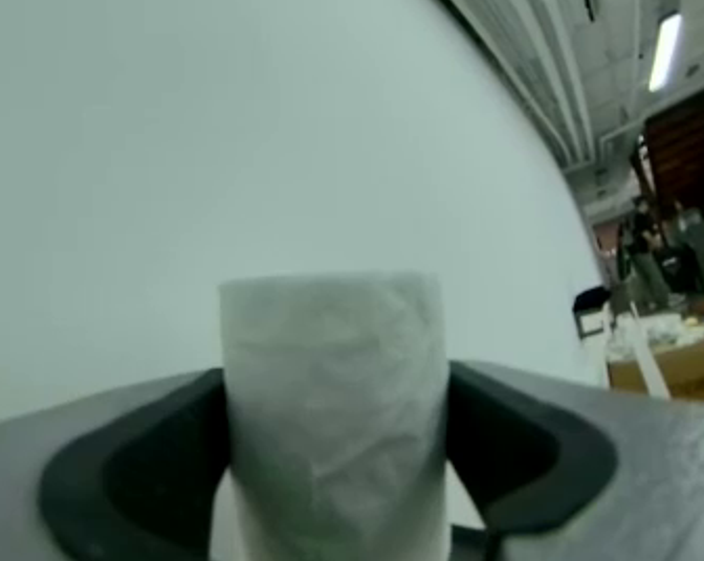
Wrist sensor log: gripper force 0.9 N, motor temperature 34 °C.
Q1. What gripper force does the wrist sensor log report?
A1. 0.9 N

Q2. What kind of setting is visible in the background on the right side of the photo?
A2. It appears to be a cluttered indoor space with pipes running along the ceiling.

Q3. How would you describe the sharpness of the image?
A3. The image is rather blurry, with little fine detail visible.

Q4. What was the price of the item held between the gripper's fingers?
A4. The photo cannot show its price.

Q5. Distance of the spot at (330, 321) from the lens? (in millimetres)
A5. 84 mm.

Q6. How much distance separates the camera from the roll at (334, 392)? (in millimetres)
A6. 92 mm.

